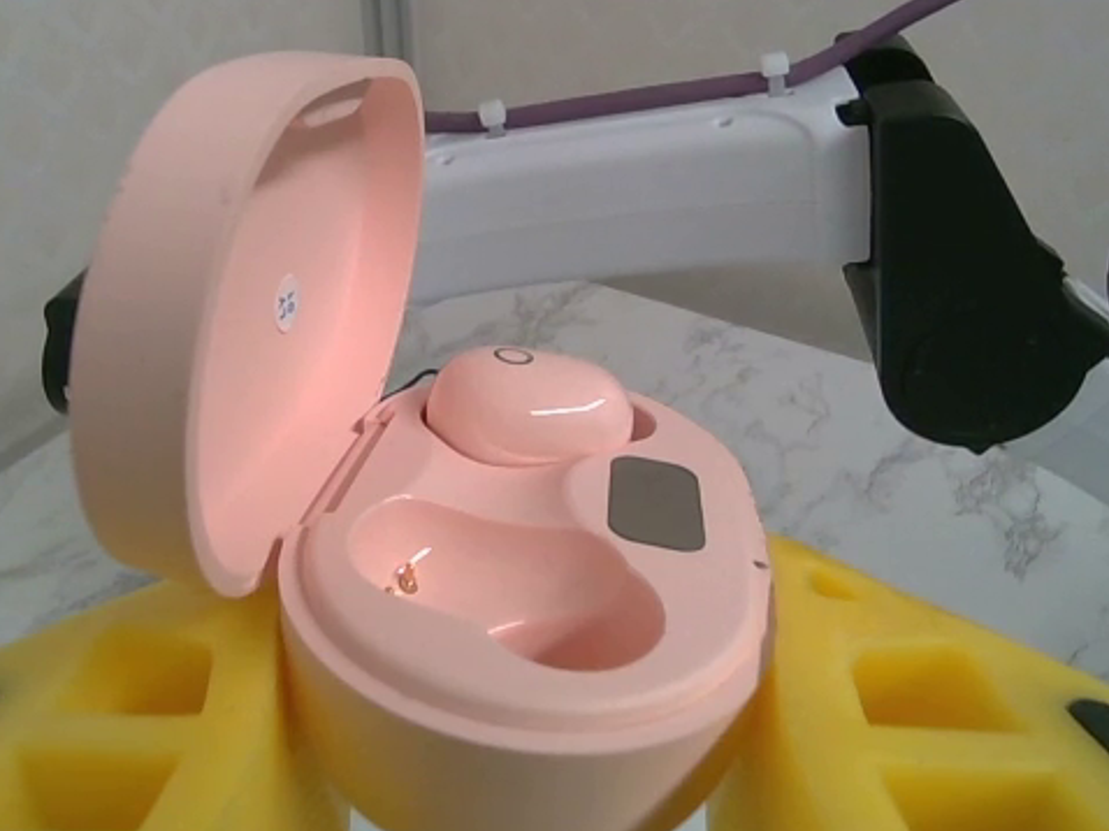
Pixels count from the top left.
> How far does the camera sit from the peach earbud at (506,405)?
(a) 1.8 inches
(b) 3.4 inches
b
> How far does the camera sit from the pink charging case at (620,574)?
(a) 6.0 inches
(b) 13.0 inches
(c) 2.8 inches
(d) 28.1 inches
c
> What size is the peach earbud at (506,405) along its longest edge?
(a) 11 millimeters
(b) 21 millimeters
b
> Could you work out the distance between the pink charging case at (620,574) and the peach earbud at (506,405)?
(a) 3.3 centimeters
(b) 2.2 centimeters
b
